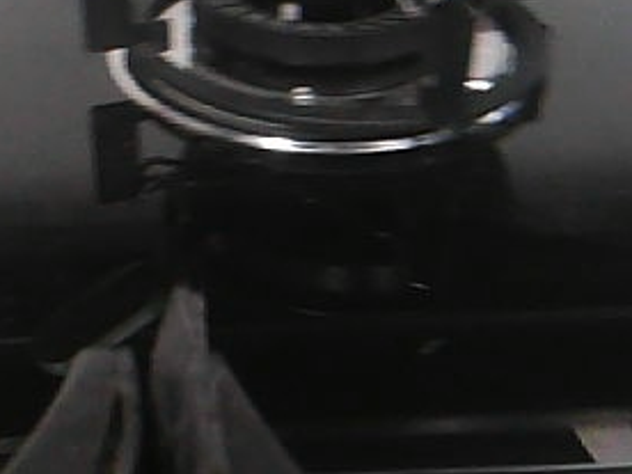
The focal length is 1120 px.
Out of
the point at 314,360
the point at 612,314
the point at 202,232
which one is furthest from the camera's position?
the point at 202,232

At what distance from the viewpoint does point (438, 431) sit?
304mm

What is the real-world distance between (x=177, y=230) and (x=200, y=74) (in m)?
0.087

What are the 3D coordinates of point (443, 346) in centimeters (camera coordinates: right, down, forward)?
(3.6, 3.1, 33.1)

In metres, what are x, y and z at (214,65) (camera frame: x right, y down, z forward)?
(-0.040, -0.068, 0.442)

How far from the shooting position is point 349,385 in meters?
0.315

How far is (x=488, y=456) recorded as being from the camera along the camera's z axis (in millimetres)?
298

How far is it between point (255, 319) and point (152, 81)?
0.449 feet

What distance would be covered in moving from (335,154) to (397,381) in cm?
11.6

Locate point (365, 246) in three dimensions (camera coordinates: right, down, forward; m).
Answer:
(0.016, 0.003, 0.370)

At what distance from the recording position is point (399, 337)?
13.15 inches

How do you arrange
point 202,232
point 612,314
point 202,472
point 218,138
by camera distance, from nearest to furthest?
1. point 202,472
2. point 612,314
3. point 202,232
4. point 218,138

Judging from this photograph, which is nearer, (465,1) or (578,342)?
(578,342)

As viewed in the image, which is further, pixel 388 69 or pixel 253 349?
pixel 388 69

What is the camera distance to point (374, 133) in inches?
16.29

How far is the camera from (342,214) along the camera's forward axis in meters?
0.384

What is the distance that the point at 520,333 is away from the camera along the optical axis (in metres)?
0.338

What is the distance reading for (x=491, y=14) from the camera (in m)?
0.502

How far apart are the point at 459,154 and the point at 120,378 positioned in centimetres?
31.7

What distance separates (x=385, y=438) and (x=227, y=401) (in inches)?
7.89

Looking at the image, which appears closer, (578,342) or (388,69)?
(578,342)

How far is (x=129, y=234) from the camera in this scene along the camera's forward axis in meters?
0.369

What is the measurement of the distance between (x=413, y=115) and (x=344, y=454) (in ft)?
0.523
